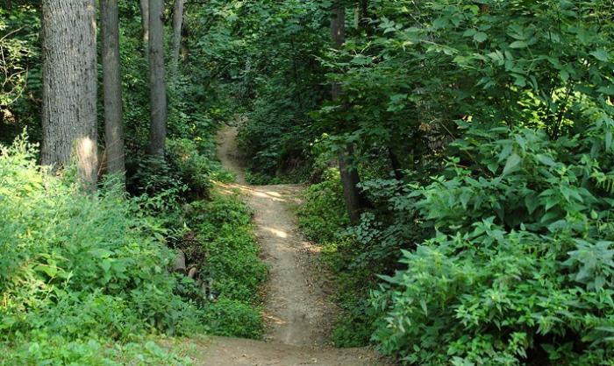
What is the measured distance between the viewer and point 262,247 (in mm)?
15492

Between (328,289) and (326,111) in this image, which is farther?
(328,289)

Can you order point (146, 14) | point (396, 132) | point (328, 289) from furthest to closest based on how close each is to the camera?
point (146, 14) → point (328, 289) → point (396, 132)

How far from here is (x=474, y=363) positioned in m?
4.50

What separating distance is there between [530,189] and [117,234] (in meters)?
5.08

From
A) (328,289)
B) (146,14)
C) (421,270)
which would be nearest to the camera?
(421,270)

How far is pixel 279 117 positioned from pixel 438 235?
20.5m

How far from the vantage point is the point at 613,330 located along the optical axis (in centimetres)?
407

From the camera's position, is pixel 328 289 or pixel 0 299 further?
pixel 328 289

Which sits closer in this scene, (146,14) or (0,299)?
(0,299)

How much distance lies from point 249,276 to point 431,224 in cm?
847

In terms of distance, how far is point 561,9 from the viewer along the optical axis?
18.7ft

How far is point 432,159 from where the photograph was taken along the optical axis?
823cm

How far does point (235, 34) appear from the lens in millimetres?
22375

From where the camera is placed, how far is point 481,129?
19.7 ft

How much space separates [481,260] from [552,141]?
1.45m

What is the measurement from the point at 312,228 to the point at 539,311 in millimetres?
12223

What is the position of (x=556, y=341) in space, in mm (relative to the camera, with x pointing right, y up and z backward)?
(1954, -1240, -4742)

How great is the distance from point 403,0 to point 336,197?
1049cm

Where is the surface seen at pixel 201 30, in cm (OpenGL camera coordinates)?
(-535, 775, -3067)

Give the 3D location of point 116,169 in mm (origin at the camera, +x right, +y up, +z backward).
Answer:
(-4395, 313, -13953)

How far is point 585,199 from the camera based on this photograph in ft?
16.2

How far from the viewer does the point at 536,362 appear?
4793 mm
